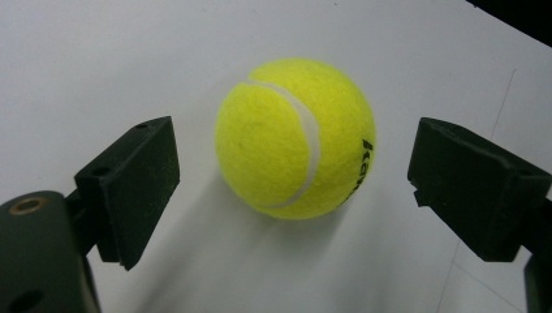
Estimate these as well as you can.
Prompt: Does the tennis ball fit in 0.025 m of space side to side? True or false?
Response: False

Prompt: Range to the tennis ball?
Response: The tennis ball has a depth from the camera of 0.090 m.

